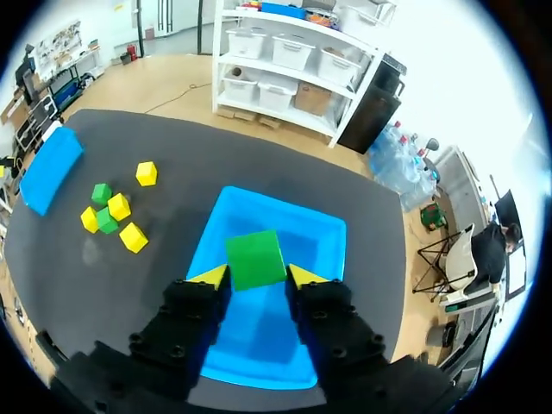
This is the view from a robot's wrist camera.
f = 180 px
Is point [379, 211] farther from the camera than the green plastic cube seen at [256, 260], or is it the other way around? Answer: Point [379, 211]
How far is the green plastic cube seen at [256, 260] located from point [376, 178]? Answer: 1.633 m
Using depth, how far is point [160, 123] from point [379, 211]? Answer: 0.546 m
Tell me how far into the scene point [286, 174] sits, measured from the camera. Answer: 0.342 m
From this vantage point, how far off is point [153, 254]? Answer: 0.232 m
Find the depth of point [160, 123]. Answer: 0.364 m
